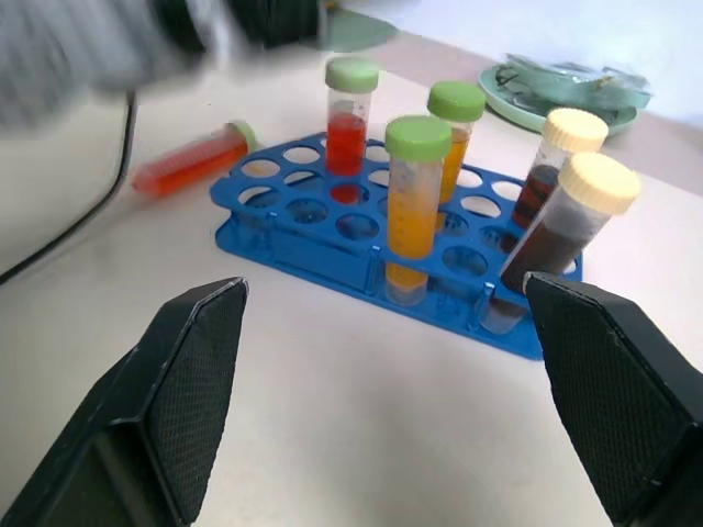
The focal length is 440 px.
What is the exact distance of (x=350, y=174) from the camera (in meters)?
0.312

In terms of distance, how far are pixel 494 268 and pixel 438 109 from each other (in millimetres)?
100

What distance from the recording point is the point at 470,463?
211 millimetres

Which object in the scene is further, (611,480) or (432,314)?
(432,314)

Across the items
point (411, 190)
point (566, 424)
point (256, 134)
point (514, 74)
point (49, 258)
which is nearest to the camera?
point (566, 424)

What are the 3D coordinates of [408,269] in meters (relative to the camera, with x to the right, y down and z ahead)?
(0.037, 0.004, 0.259)

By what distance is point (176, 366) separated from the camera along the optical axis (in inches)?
2.50

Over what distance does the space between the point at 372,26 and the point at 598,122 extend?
0.591m

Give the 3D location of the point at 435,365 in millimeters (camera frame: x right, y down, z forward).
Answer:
(52, 60, 253)

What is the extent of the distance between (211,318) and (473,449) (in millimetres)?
185

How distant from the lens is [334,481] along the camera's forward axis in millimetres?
199

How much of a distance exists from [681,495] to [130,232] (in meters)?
0.324

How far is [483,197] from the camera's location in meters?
0.315

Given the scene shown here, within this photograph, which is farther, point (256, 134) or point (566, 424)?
point (256, 134)

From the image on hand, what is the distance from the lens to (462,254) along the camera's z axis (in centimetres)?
27.2

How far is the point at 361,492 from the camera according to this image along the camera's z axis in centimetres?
19.6

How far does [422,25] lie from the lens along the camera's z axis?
0.695 m

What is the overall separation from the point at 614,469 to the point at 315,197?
242mm

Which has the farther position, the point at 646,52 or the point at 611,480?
the point at 646,52

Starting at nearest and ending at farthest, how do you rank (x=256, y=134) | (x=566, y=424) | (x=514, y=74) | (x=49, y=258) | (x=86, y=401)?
(x=86, y=401)
(x=566, y=424)
(x=49, y=258)
(x=256, y=134)
(x=514, y=74)

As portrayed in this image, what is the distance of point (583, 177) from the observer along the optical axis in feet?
0.639

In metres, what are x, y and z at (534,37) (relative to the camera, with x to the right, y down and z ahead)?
(0.268, -0.320, 0.611)

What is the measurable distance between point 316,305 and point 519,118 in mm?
364
